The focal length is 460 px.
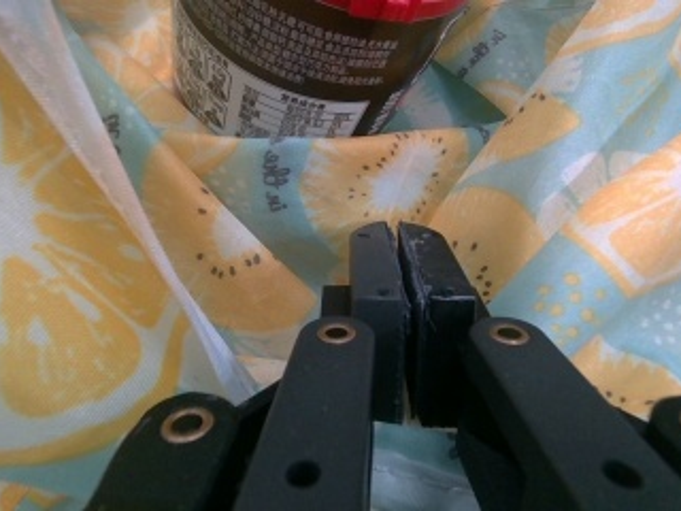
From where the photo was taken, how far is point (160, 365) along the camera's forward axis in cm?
8.2

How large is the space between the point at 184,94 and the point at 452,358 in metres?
0.096

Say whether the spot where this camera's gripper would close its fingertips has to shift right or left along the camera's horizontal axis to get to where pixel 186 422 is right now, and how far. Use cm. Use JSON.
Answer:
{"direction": "left", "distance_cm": 3.1}

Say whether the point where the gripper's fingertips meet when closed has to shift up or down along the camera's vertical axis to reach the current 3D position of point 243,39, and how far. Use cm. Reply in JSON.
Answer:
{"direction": "up", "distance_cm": 4.5}

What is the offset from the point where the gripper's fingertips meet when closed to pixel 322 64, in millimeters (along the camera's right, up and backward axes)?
(-15, 40, 18)

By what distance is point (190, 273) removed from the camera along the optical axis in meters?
0.113

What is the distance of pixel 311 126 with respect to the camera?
0.111m

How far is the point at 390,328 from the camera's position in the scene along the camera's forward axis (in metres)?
0.076

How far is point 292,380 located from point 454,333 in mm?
29

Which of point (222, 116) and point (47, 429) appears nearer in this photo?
point (47, 429)

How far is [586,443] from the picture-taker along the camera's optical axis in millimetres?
50

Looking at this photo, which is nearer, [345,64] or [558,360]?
[558,360]

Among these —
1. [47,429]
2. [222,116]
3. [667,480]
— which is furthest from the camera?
[222,116]

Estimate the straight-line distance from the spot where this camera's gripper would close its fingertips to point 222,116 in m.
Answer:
0.054

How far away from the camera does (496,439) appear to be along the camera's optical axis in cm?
6.5

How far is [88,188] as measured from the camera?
0.084 metres

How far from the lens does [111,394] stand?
0.260ft

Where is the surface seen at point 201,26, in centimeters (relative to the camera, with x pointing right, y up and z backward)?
(-2.9, 4.8, -9.6)

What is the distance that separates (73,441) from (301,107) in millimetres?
79

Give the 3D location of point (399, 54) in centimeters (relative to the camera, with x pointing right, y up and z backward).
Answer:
(1.2, 4.2, -9.6)

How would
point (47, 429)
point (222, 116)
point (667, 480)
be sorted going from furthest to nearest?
point (222, 116) → point (47, 429) → point (667, 480)

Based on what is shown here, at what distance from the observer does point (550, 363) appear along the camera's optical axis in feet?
0.206

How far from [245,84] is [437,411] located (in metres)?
0.078

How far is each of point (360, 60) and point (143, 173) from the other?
2.10 inches

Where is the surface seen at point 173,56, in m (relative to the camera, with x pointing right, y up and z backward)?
(-0.043, 0.051, -0.119)

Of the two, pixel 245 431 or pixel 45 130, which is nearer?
pixel 245 431
